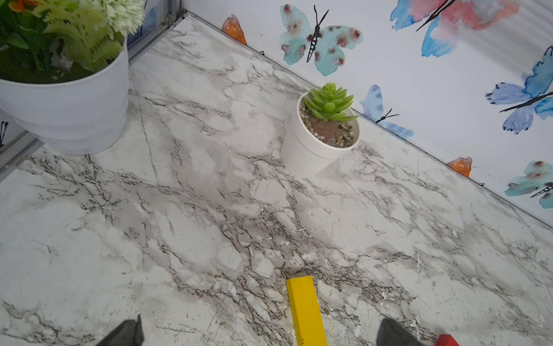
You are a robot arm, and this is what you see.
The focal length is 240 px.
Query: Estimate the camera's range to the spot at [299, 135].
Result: About 311 millimetres from the camera.
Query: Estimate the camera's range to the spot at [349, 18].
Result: About 436 millimetres from the camera.
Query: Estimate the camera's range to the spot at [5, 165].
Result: About 235 millimetres from the camera.
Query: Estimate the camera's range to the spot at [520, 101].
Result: About 454 millimetres from the camera.
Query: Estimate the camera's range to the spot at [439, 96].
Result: About 482 millimetres from the camera.
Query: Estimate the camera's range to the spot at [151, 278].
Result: About 238 millimetres from the camera.
